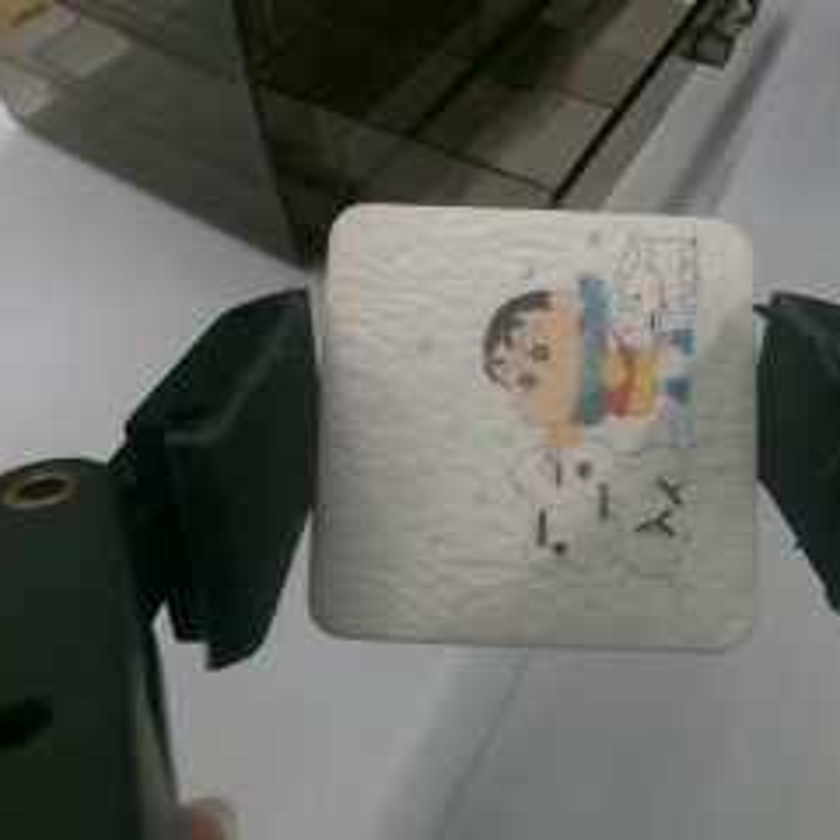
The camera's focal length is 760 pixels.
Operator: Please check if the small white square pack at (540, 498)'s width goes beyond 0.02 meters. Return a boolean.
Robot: true
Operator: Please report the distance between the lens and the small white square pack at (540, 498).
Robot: 9.1 centimeters
